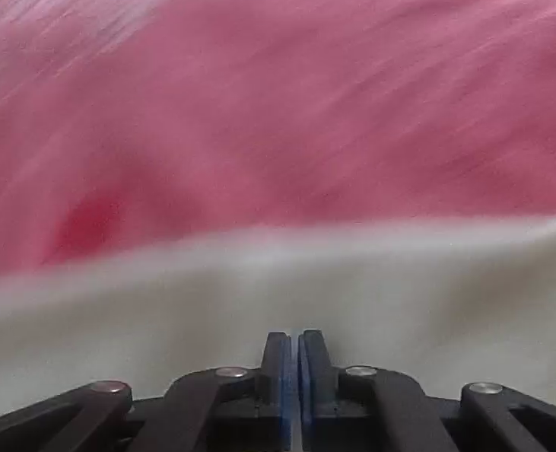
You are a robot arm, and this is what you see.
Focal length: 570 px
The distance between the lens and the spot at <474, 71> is 7.9 inches.
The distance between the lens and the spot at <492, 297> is 5.5 inches.
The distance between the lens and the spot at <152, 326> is 6.5 inches.
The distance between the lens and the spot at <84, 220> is 8.6 inches.
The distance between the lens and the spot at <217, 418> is 3.2 inches.
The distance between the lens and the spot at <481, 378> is 5.2 inches.
